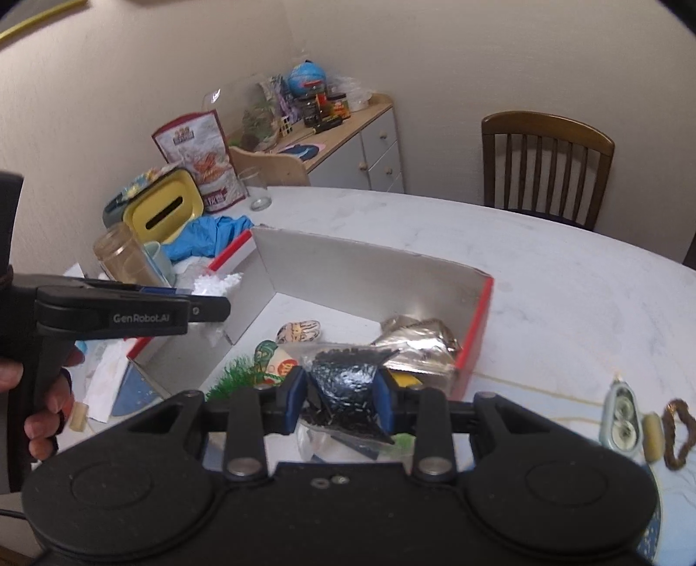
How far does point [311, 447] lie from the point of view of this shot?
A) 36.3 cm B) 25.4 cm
B)
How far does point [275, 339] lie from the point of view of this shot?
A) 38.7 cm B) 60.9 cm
A)
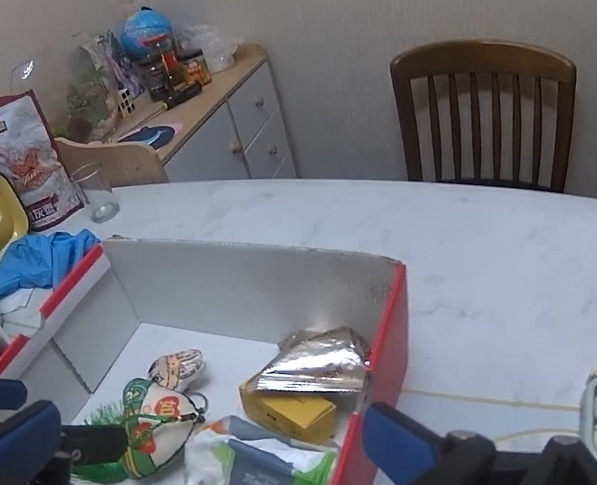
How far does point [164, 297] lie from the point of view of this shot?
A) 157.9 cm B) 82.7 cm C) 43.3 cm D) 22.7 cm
C)
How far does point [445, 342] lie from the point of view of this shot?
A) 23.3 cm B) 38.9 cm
B)
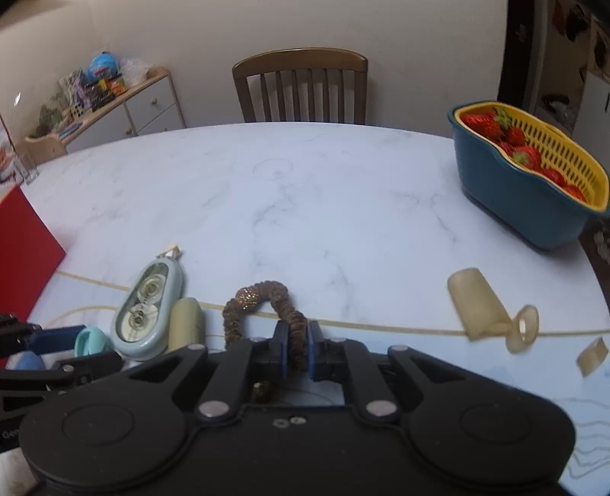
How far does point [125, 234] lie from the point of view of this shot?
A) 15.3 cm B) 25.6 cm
B)
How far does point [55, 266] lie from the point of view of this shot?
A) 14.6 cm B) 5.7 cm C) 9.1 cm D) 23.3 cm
D)
